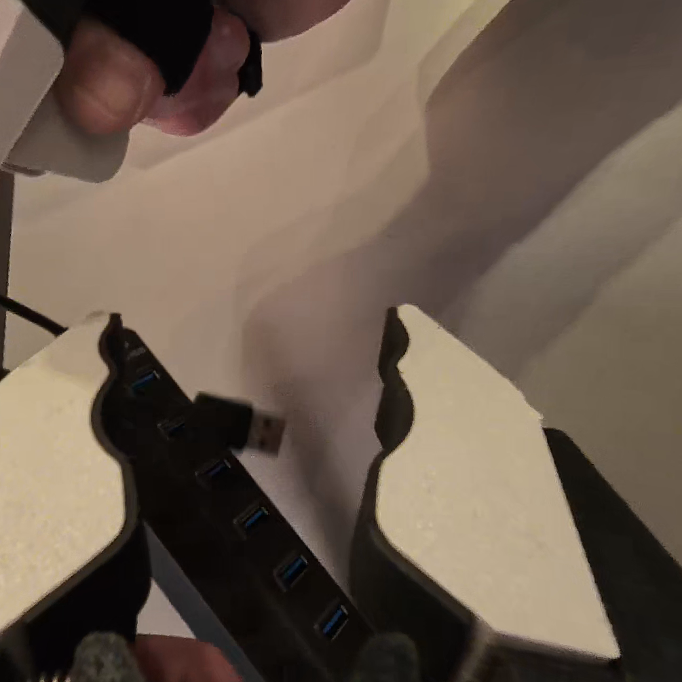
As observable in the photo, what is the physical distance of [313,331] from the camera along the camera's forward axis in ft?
0.827

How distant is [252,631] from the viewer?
0.129 meters

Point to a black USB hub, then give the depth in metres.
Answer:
(235, 507), 0.141 metres

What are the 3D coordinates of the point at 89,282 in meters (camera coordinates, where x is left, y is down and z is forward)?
(0.154, -0.036, 0.312)

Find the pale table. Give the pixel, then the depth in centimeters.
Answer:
(517, 197), 23.3 centimeters

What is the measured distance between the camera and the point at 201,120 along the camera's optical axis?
17.2 cm

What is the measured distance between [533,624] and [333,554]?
172mm

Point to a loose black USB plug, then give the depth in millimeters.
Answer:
[238, 423], 197 millimeters

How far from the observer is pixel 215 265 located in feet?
0.919

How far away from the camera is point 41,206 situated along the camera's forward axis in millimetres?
344

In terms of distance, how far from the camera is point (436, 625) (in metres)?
0.067

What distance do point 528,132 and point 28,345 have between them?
0.972 ft

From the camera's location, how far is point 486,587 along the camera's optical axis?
6.8cm

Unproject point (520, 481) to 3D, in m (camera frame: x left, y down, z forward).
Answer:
(-0.025, 0.020, 0.084)
